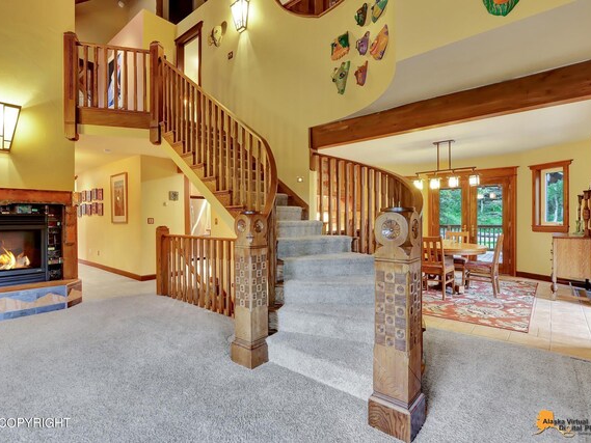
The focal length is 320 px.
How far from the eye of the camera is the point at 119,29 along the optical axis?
7.21 m

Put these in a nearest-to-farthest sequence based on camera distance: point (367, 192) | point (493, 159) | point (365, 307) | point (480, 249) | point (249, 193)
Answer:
point (365, 307), point (249, 193), point (367, 192), point (480, 249), point (493, 159)

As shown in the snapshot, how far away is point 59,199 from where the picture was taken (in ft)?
13.3

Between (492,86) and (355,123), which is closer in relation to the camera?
(492,86)

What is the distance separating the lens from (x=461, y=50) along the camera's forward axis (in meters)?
2.57

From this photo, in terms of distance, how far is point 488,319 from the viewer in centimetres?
387

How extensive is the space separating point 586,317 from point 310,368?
3803 mm

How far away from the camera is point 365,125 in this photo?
4012mm

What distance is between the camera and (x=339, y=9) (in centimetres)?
394

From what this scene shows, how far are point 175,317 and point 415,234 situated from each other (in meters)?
2.87

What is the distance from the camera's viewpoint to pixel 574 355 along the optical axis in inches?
112

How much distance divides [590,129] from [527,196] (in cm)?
189

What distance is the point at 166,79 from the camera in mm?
4459

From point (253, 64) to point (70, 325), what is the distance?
14.3 ft

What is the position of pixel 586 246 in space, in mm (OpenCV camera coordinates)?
(4147, 356, 4670)

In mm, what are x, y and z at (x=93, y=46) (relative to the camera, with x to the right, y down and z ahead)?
(-2665, -2318, 4153)

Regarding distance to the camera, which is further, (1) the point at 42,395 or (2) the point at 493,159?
(2) the point at 493,159

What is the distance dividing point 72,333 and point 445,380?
3311 mm

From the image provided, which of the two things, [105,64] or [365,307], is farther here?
[105,64]

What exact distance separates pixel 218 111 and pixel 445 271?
12.7 ft

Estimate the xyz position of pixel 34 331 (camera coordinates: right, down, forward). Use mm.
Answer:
(-2599, 1097, 3116)

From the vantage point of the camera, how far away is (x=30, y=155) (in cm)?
382

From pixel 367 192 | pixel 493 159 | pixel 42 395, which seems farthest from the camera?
pixel 493 159
